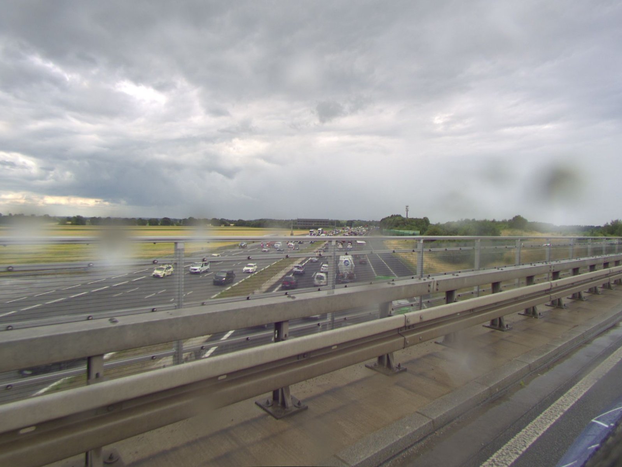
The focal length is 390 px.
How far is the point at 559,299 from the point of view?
24.7ft

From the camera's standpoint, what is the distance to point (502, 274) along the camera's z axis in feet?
18.2

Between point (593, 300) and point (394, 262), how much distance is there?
513 cm

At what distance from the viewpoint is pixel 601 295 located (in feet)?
28.4

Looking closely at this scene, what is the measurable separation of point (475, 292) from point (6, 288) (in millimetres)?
7185

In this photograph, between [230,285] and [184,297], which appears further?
[230,285]

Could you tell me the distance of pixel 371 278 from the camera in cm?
535

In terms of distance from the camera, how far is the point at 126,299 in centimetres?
4323

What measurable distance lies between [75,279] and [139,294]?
48.1 meters

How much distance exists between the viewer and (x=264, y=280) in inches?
2134

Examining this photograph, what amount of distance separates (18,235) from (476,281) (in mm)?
4845

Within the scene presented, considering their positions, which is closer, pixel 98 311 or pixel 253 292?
pixel 98 311

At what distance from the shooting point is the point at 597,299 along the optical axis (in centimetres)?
837

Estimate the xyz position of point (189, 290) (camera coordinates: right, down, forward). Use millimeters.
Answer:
(-16196, 7216, 50674)

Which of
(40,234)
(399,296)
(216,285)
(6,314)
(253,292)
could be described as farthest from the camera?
(216,285)

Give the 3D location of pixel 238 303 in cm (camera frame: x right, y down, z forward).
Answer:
(-723, 670, 3806)

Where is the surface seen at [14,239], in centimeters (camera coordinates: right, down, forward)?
(-206, 4, 260)

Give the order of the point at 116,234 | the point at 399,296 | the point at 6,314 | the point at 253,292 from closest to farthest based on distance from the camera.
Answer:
1. the point at 116,234
2. the point at 399,296
3. the point at 6,314
4. the point at 253,292

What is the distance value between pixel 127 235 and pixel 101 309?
133 ft

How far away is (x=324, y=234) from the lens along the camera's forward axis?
15.2 ft

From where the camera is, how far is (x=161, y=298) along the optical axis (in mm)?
44517

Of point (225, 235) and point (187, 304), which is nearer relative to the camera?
point (225, 235)

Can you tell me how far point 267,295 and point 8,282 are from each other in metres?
44.4
